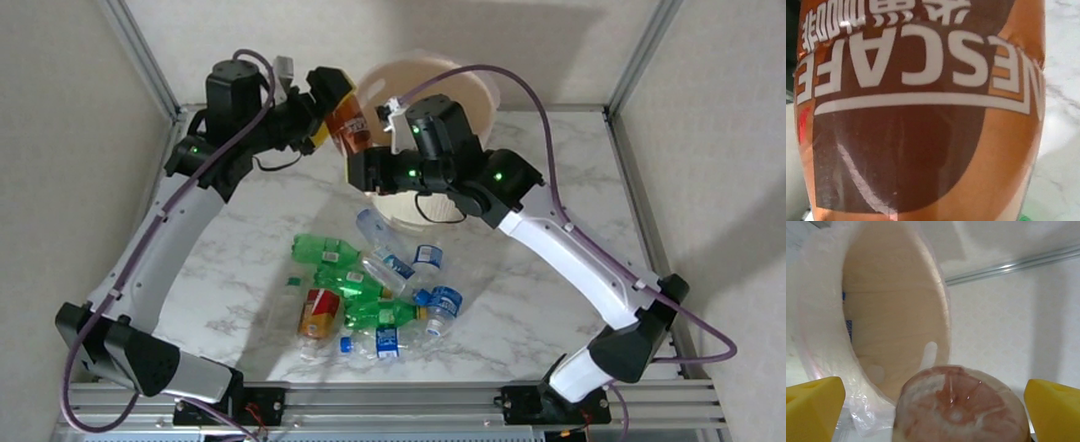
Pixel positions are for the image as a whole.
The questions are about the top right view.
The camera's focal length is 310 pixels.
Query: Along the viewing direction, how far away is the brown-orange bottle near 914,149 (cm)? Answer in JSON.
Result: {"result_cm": 5.4}
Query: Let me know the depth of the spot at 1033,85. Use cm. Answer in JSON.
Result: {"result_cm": 6.3}
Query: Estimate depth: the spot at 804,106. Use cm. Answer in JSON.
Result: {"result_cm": 6.4}
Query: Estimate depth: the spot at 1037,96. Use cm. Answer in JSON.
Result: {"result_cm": 6.4}
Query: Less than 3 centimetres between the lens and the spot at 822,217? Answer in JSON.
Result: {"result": false}
